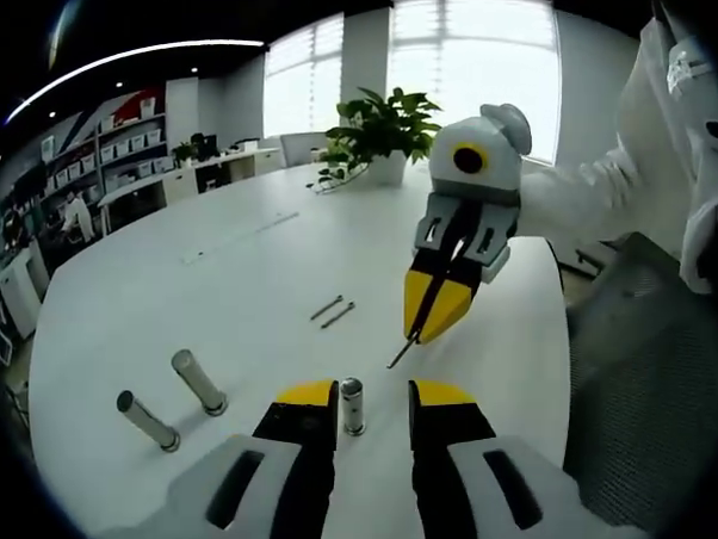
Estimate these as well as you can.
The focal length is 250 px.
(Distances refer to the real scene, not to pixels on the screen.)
[INFO] pixel (266, 380) / pixel (434, 240) distance: 191 millimeters
[INFO] camera-nearest of pixel (235, 468) and pixel (387, 384): pixel (235, 468)
[INFO] further back: pixel (412, 64) or pixel (434, 240): pixel (412, 64)
[INFO] sensor-to-pixel (412, 167) distance: 1255 millimeters
